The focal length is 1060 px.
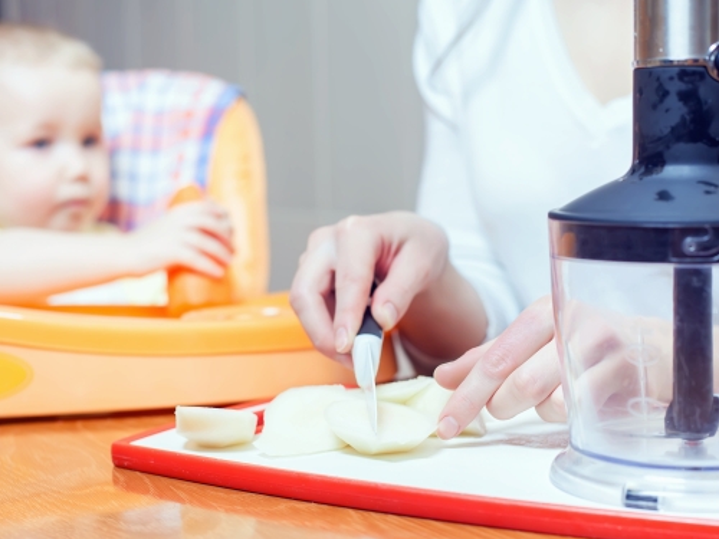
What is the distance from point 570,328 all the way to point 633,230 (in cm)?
7

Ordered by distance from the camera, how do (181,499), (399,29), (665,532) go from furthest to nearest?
(399,29)
(181,499)
(665,532)

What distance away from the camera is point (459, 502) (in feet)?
1.40

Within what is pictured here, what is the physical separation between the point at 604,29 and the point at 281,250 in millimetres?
1083

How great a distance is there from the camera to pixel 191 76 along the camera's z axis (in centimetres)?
131

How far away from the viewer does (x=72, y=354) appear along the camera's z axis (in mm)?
689

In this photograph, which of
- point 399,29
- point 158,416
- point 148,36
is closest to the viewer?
point 158,416

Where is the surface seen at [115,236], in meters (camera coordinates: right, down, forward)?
(-0.24, -0.03, 1.05)

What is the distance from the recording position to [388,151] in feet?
4.91

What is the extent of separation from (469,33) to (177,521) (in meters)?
0.61

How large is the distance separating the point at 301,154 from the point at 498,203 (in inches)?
35.6

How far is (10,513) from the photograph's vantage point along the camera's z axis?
0.46m

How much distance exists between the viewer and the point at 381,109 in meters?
1.50

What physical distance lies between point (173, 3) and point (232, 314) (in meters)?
1.43

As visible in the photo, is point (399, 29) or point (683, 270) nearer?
point (683, 270)

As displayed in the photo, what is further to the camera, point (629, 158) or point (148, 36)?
point (148, 36)

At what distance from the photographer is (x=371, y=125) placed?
1.53m

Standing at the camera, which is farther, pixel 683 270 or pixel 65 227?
pixel 65 227

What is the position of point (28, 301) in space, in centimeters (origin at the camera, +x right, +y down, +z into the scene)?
(-30, 3, 97)

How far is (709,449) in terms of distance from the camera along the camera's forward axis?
0.43 meters

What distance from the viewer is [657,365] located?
1.41ft

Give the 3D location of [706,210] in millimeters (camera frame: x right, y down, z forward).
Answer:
(124, -21, 379)

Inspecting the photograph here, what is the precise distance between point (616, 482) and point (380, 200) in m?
1.12
